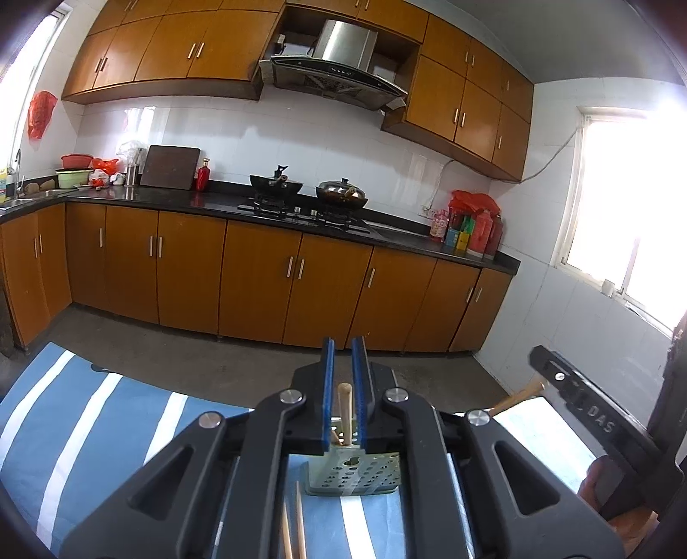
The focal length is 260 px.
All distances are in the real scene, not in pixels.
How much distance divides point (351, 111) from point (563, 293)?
73.80 inches

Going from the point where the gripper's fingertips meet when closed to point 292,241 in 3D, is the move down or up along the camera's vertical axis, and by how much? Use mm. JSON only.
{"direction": "up", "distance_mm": 224}

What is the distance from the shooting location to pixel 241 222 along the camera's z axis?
116.7 cm

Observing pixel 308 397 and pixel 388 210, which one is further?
pixel 388 210

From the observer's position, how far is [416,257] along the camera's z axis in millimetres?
1444

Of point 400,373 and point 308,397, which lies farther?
point 400,373

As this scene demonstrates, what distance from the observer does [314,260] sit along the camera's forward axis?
1.322m

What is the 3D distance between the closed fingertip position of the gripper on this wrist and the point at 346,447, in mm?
136

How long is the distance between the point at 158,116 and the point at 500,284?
2.770 meters

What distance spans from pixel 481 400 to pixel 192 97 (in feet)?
9.309

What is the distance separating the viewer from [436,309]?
63.48 inches

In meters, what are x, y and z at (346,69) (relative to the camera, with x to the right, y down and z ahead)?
(0.017, -1.114, 1.061)

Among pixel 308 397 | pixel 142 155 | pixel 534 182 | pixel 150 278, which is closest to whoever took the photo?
pixel 308 397

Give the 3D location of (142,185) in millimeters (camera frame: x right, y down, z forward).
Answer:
(-1388, -658, 1345)

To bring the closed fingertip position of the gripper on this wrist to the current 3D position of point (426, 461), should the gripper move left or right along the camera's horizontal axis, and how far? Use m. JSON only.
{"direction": "right", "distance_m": 0.020}

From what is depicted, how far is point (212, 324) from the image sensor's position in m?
1.331

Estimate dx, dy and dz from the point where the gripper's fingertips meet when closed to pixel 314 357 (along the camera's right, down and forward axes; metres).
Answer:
(-0.170, 0.422, 1.400)

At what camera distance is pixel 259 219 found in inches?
46.65

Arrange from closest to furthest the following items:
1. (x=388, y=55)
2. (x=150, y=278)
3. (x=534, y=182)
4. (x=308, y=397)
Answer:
(x=308, y=397) < (x=150, y=278) < (x=388, y=55) < (x=534, y=182)

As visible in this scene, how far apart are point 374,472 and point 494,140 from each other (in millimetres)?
2030

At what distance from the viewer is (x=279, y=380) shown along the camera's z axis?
127.1 cm

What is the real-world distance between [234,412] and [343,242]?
1065mm

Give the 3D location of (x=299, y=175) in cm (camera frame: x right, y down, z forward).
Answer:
(-29.6, -70.8, 166.6)

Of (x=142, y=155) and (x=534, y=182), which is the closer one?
(x=142, y=155)

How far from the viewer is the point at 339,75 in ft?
3.587

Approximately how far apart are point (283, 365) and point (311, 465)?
3.909 feet

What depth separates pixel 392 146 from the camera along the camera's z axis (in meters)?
1.721
